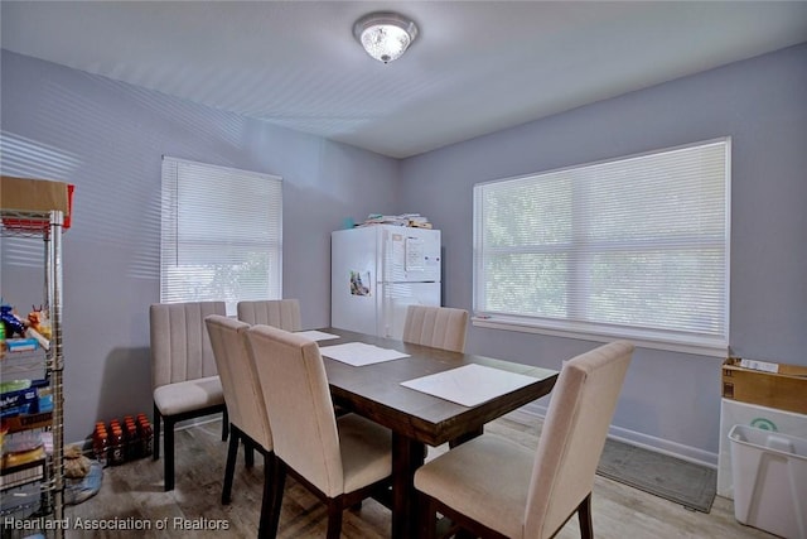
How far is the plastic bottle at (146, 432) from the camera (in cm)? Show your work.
Opposite edges: (142, 413), (148, 456)
Real size ≈ 27.2 cm
Apparent size = sqrt((148 - 142)^2 + (456 - 413)^2) = 43 px
Focal length ≈ 390 px
Depth = focal length * real size / apparent size = 390 * 27.2 / 43 = 246.7 cm
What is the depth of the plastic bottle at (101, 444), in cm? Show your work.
Opposite edges: (101, 421), (101, 462)
Real size ≈ 24.6 cm
Apparent size = 462 - 421 = 41 px
Depth = focal length * real size / apparent size = 390 * 24.6 / 41 = 234.0 cm
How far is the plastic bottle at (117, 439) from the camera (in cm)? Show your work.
Opposite edges: (116, 419), (117, 464)
Real size ≈ 27.2 cm
Apparent size = sqrt((117 - 116)^2 + (464 - 419)^2) = 45 px
Depth = focal length * real size / apparent size = 390 * 27.2 / 45 = 235.7 cm
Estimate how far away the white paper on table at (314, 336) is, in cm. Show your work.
Opposite edges: (299, 335), (339, 335)
Real size ≈ 26.7 cm
Apparent size = 339 - 299 = 40 px
Depth = focal length * real size / apparent size = 390 * 26.7 / 40 = 260.3 cm
